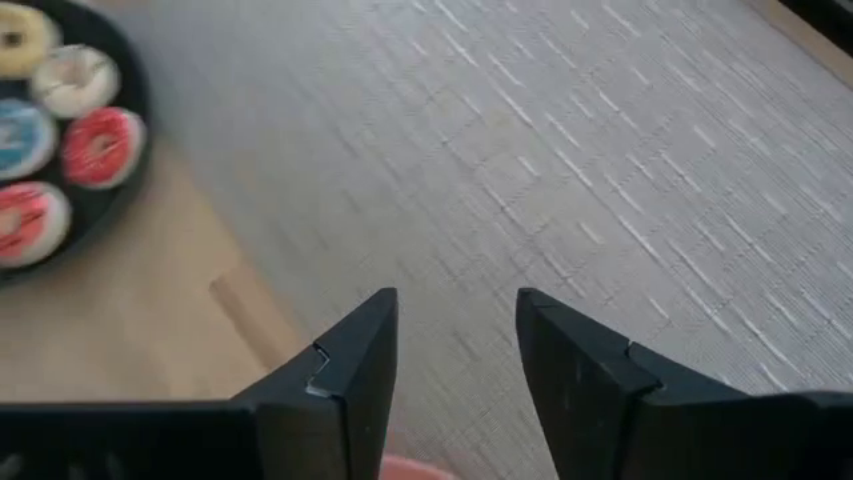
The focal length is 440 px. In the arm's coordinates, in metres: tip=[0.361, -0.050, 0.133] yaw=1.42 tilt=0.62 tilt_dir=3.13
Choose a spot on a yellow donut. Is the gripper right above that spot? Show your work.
Yellow donut: pixel (28, 28)
Spot straight below the gripper: (470, 337)
Gap right in the picture ~ -0.281 m
Gap up in the picture ~ 0.196 m
Picture right, in the arm's axes = (cos(yaw), sin(yaw)) = (cos(1.42), sin(1.42)) = (0.150, 0.989)
Picture up, in the arm's axes = (-sin(yaw), cos(yaw)) = (-0.989, 0.150)
Move = gap right * picture right + gap up * picture up = -0.281 * (0.150, 0.989) + 0.196 * (-0.989, 0.150) = (-0.236, -0.249) m
Goal = tip + move = (0.361, -0.050) + (-0.236, -0.249) = (0.125, -0.299) m
Distance to move = sqrt((-0.236)**2 + (-0.249)**2) = 0.343 m
Lined up (within 0.02 m)? 0.343 >= 0.02, so no
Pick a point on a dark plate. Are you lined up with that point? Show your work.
Dark plate: pixel (99, 207)
Spot straight below the gripper: (470, 337)
Gap right in the picture ~ -0.233 m
Gap up in the picture ~ 0.081 m
Picture right, in the arm's axes = (cos(yaw), sin(yaw)) = (cos(1.42), sin(1.42)) = (0.150, 0.989)
Picture up, in the arm's axes = (-sin(yaw), cos(yaw)) = (-0.989, 0.150)
Move = gap right * picture right + gap up * picture up = -0.233 * (0.150, 0.989) + 0.081 * (-0.989, 0.150) = (-0.115, -0.218) m
Goal = tip + move = (0.361, -0.050) + (-0.115, -0.218) = (0.246, -0.268) m
Distance to move = sqrt((-0.115)**2 + (-0.218)**2) = 0.246 m
Lined up (within 0.02 m)? 0.246 >= 0.02, so no
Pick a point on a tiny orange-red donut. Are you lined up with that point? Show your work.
Tiny orange-red donut: pixel (99, 144)
Spot straight below the gripper: (470, 337)
Gap right in the picture ~ -0.227 m
Gap up in the picture ~ 0.116 m
Picture right, in the arm's axes = (cos(yaw), sin(yaw)) = (cos(1.42), sin(1.42)) = (0.150, 0.989)
Picture up, in the arm's axes = (-sin(yaw), cos(yaw)) = (-0.989, 0.150)
Move = gap right * picture right + gap up * picture up = -0.227 * (0.150, 0.989) + 0.116 * (-0.989, 0.150) = (-0.149, -0.207) m
Goal = tip + move = (0.361, -0.050) + (-0.149, -0.207) = (0.212, -0.257) m
Distance to move = sqrt((-0.149)**2 + (-0.207)**2) = 0.255 m
Lined up (within 0.02 m)? 0.255 >= 0.02, so no
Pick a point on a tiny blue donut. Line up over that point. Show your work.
Tiny blue donut: pixel (28, 128)
Spot straight below the gripper: (470, 337)
Gap right in the picture ~ -0.278 m
Gap up in the picture ~ 0.130 m
Picture right, in the arm's axes = (cos(yaw), sin(yaw)) = (cos(1.42), sin(1.42)) = (0.150, 0.989)
Picture up, in the arm's axes = (-sin(yaw), cos(yaw)) = (-0.989, 0.150)
Move = gap right * picture right + gap up * picture up = -0.278 * (0.150, 0.989) + 0.130 * (-0.989, 0.150) = (-0.170, -0.255) m
Goal = tip + move = (0.361, -0.050) + (-0.170, -0.255) = (0.191, -0.305) m
Distance to move = sqrt((-0.170)**2 + (-0.255)**2) = 0.306 m
Already lined up (within 0.02 m)? 0.306 >= 0.02, so no
